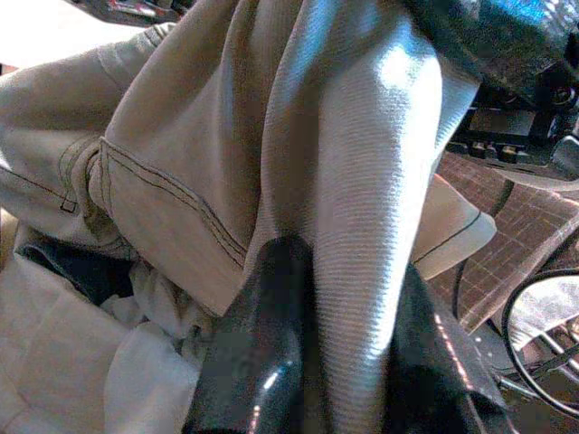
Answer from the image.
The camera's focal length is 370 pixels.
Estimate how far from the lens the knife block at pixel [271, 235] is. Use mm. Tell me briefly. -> This photo doesn't show any knife block.
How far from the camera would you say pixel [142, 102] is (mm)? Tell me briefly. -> Estimated at 127 millimeters.
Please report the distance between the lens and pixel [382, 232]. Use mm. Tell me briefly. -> Somewhere near 63 millimeters.
